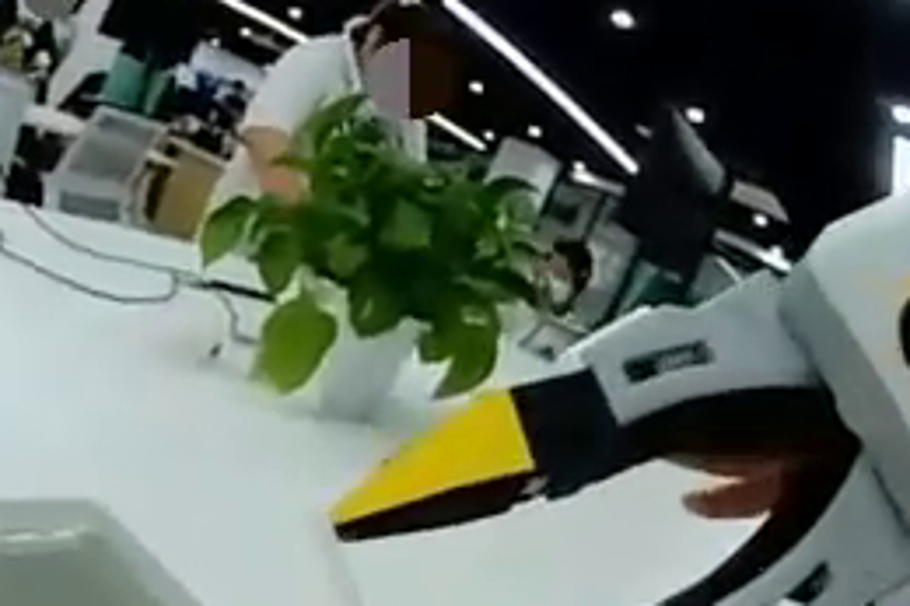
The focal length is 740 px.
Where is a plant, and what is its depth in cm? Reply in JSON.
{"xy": [390, 243], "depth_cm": 68.5}
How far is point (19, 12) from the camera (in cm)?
328.2
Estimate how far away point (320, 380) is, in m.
0.74
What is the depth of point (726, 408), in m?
0.17
